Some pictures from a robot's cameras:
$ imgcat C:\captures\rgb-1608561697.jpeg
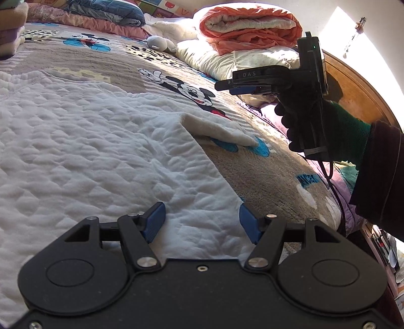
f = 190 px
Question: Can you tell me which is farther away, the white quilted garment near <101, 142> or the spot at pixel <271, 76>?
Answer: spot at pixel <271, 76>

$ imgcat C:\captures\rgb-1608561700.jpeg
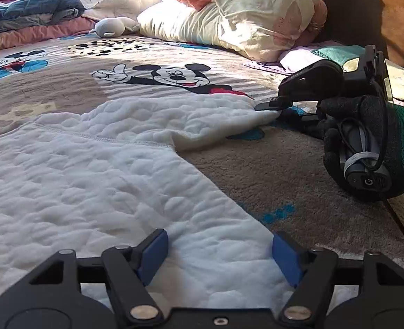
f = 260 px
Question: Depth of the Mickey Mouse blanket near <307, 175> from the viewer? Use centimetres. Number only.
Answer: 24.2

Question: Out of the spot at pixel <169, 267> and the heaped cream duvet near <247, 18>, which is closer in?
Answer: spot at pixel <169, 267>

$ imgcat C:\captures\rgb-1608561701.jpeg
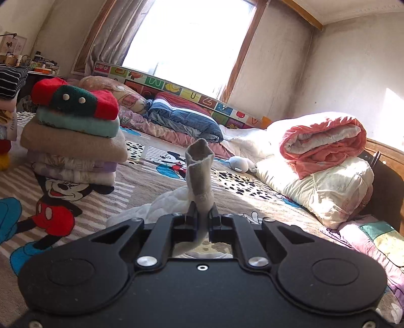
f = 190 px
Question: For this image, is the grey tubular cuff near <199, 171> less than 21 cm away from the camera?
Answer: Yes.

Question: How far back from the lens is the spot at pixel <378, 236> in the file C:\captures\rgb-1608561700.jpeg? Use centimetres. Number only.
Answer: 18.1

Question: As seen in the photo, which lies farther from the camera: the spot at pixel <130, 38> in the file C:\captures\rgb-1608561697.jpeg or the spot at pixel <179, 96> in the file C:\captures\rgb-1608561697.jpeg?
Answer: spot at pixel <130, 38> in the file C:\captures\rgb-1608561697.jpeg

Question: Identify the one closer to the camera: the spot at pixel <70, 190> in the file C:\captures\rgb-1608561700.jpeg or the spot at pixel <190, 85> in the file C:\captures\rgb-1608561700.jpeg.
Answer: spot at pixel <70, 190> in the file C:\captures\rgb-1608561700.jpeg

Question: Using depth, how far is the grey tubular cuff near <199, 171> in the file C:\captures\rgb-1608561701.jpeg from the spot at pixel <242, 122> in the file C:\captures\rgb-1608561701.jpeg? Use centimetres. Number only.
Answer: 174.2

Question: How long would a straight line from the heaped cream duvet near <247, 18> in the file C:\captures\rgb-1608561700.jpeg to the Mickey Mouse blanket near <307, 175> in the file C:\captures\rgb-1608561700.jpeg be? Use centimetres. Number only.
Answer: 59.7

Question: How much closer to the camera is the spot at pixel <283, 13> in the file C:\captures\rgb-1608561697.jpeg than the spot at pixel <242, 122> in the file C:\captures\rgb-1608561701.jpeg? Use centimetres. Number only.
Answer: 110.2

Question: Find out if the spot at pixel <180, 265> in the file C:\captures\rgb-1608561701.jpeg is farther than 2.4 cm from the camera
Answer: Yes.

